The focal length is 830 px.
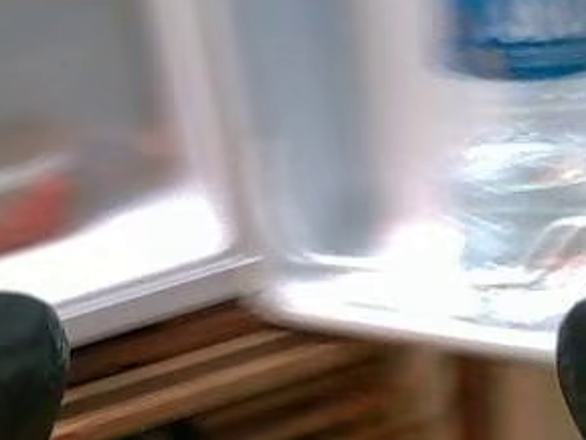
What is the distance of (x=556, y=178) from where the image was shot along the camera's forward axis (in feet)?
0.976

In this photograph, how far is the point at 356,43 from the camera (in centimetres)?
35.3

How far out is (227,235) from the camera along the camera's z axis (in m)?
0.530

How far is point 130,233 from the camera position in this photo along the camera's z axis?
1.825ft

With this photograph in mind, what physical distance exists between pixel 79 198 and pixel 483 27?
1.149 feet

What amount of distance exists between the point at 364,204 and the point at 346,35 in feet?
0.258

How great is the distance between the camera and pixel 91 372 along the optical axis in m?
0.495

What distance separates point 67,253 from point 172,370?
0.383ft

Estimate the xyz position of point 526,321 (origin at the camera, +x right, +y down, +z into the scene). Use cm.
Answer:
(9.2, 4.1, 33.0)

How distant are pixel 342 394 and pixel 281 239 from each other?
31.6cm

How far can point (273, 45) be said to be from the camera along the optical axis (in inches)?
12.92

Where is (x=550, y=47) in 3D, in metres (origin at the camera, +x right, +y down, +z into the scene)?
(0.081, -0.054, 0.266)

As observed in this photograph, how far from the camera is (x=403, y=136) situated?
1.227 feet

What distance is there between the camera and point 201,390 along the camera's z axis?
0.465m

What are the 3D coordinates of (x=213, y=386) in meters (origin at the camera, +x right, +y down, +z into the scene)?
(-0.046, 0.096, 0.467)

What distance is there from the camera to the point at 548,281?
1.056 ft

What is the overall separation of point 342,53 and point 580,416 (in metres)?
0.268
